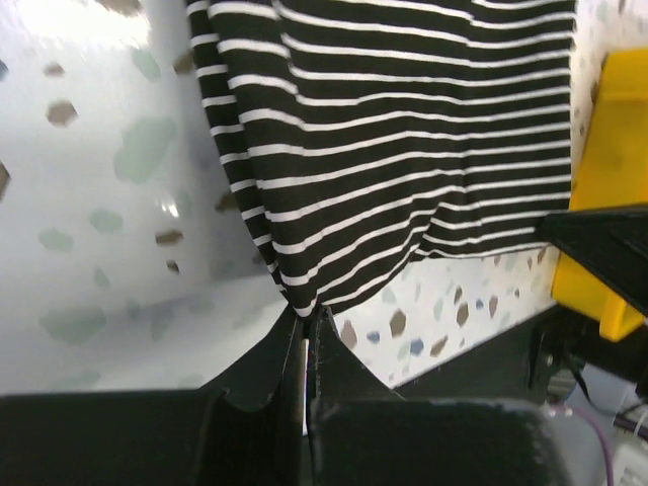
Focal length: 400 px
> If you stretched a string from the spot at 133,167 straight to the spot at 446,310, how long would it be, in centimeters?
about 22.1 cm
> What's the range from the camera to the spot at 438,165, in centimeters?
about 21.4 cm
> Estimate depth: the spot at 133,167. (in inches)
about 5.5 in
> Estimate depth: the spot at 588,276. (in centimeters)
about 34.3 cm
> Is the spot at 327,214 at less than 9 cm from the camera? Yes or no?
no
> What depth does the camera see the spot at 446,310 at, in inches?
about 11.1 in
